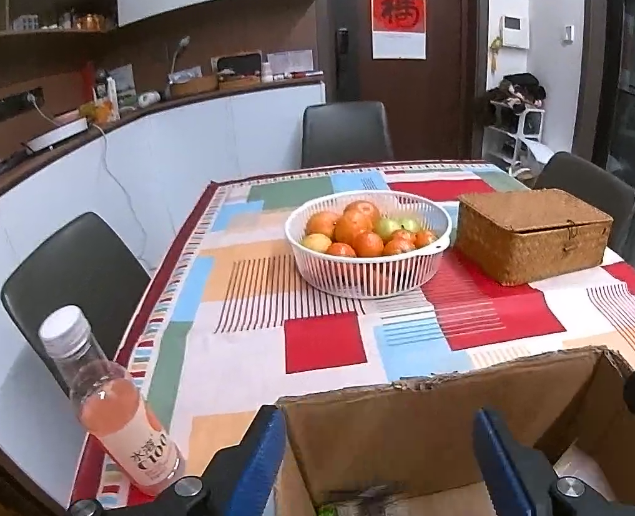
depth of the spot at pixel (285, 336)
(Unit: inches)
~19.0 in
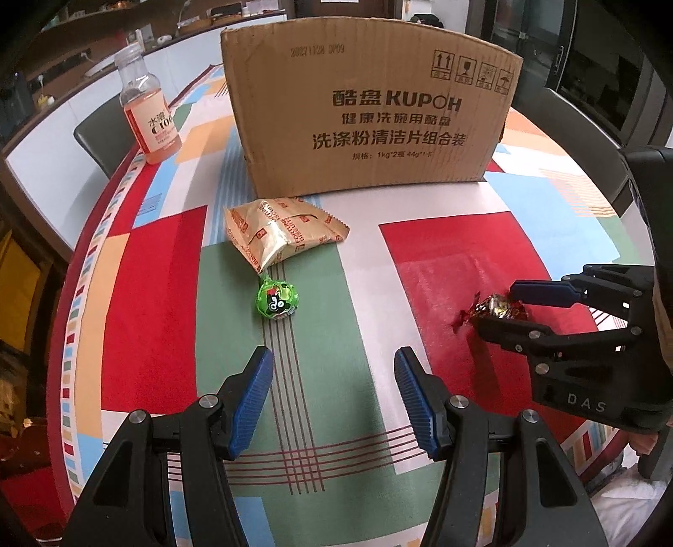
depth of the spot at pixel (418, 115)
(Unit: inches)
~6.2 in
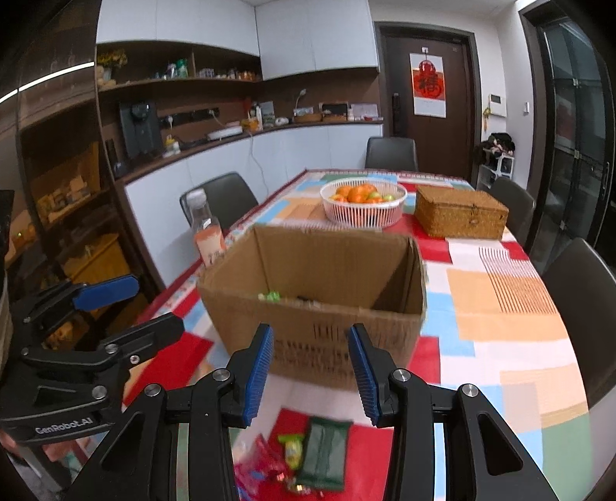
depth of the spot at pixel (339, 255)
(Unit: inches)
~12.9 in
